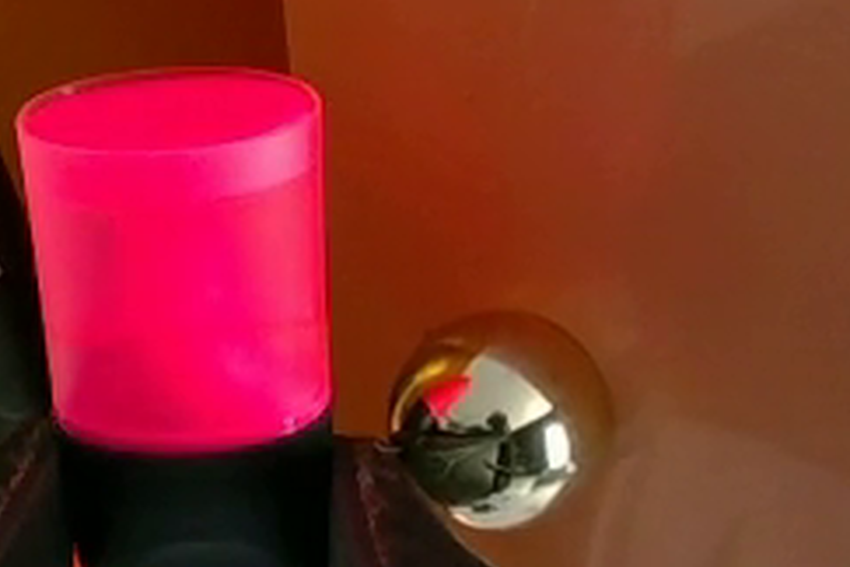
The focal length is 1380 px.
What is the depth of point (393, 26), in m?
0.139
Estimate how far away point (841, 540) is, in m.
0.128
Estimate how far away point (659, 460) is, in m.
0.138
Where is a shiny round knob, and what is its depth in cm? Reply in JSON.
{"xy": [498, 404], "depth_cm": 13.8}
